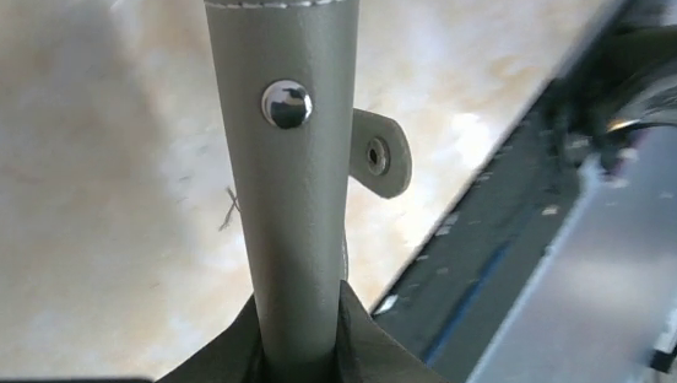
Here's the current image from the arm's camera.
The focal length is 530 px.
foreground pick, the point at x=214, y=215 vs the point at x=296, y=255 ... point at x=296, y=255
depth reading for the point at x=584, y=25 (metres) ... 0.401
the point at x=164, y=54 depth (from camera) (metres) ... 0.178
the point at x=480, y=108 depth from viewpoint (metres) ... 0.323
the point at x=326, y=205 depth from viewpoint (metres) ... 0.083
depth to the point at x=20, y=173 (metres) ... 0.151
